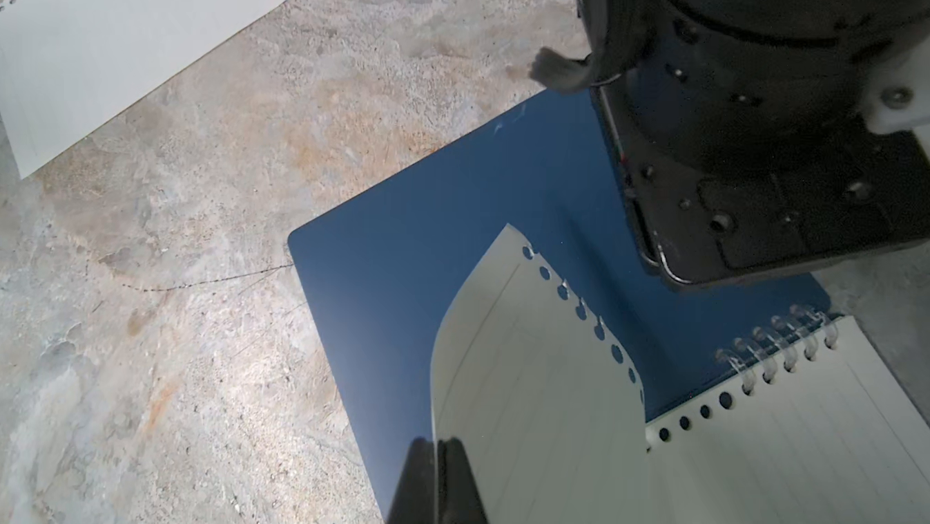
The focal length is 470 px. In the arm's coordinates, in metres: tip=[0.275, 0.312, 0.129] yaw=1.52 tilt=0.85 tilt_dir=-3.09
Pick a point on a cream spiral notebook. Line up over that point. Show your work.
Cream spiral notebook: at (783, 501)
Going straight down, the gripper lands at: (454, 430)
Gap right in the image ~ 0.132 m
Gap up in the image ~ -0.022 m
Image right, in the arm's axes = (cos(yaw), sin(yaw)) = (cos(1.52), sin(1.52)) = (0.051, 0.999)
Image up, in the arm's axes = (-sin(yaw), cos(yaw)) = (-0.999, 0.051)
Move = gap right * image right + gap up * image up = 0.132 * (0.051, 0.999) + (-0.022) * (-0.999, 0.051) = (0.029, 0.131) m
Goal = tip + move = (0.275, 0.312) + (0.029, 0.131) = (0.304, 0.443) m
Distance to move = sqrt(0.029**2 + 0.131**2) = 0.134 m
Lined up before the move (within 0.02 m)? 0.134 >= 0.02, so no
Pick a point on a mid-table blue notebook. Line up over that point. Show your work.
Mid-table blue notebook: at (388, 256)
Going straight down, the gripper lands at: (454, 430)
Gap right in the image ~ -0.033 m
Gap up in the image ~ 0.075 m
Image right, in the arm's axes = (cos(yaw), sin(yaw)) = (cos(1.52), sin(1.52)) = (0.051, 0.999)
Image up, in the arm's axes = (-sin(yaw), cos(yaw)) = (-0.999, 0.051)
Move = gap right * image right + gap up * image up = -0.033 * (0.051, 0.999) + 0.075 * (-0.999, 0.051) = (-0.077, -0.029) m
Goal = tip + move = (0.275, 0.312) + (-0.077, -0.029) = (0.198, 0.283) m
Distance to move = sqrt((-0.077)**2 + (-0.029)**2) = 0.082 m
Lined up before the move (within 0.02 m)? 0.082 >= 0.02, so no
